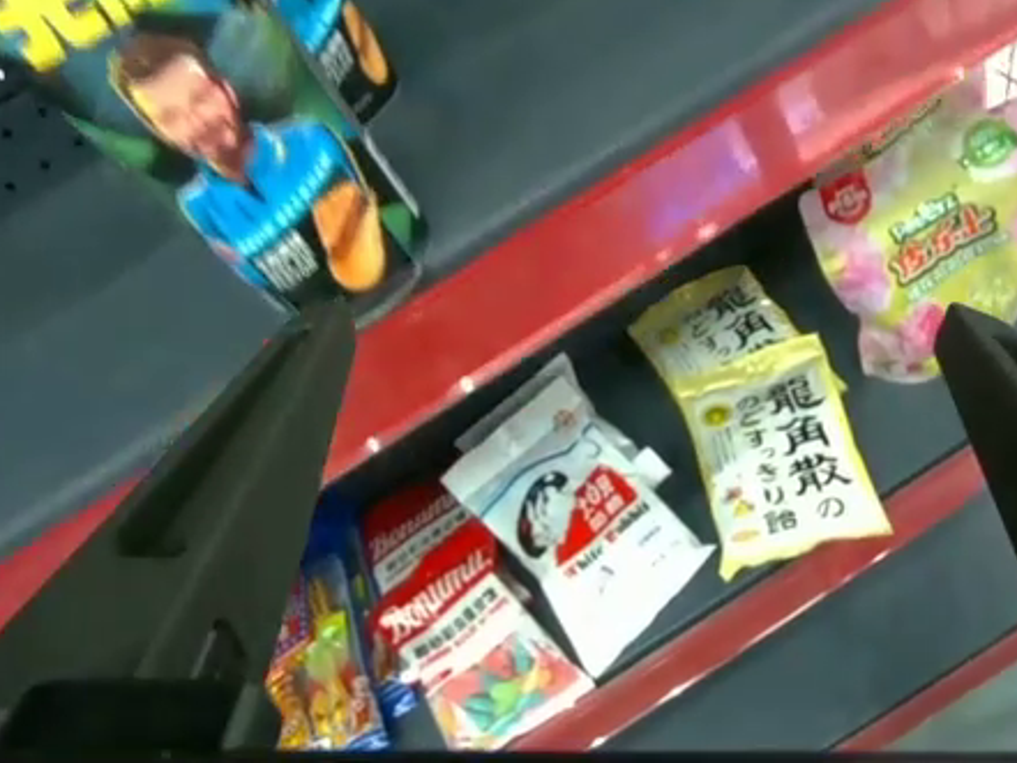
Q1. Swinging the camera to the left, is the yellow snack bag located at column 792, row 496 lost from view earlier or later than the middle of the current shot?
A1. earlier

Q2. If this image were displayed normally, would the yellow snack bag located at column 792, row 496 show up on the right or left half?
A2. right

